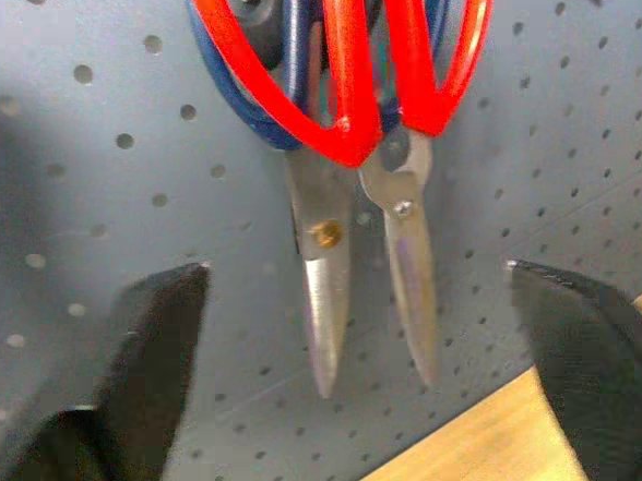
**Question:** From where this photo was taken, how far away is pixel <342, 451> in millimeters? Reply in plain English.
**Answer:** That's 253 mm.

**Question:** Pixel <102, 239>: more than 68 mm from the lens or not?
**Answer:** Yes.

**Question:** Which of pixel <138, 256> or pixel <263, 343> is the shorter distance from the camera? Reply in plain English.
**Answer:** Looks like pixel <138, 256>.

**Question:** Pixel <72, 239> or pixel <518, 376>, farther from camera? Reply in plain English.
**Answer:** Pixel <518, 376>, by depth.

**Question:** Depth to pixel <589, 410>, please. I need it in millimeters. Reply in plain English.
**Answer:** It's about 73 mm away.

